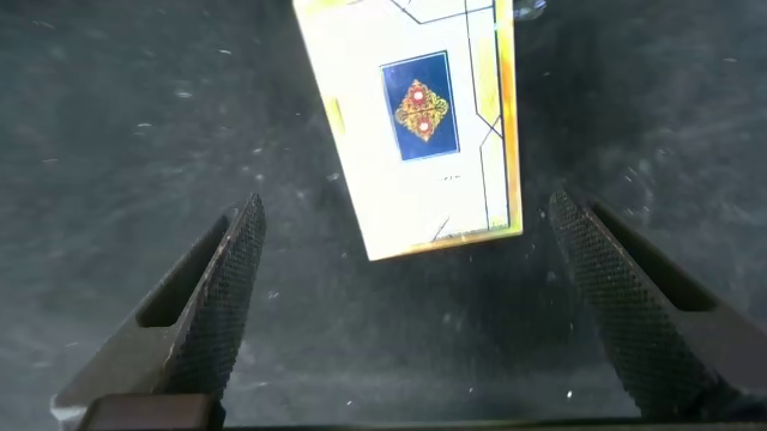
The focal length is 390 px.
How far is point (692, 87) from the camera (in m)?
0.136
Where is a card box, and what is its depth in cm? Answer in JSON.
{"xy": [414, 120], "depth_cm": 12.8}
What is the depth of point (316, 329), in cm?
19.5
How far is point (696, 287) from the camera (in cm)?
7.7
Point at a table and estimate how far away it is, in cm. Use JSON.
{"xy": [120, 120], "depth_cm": 14.5}
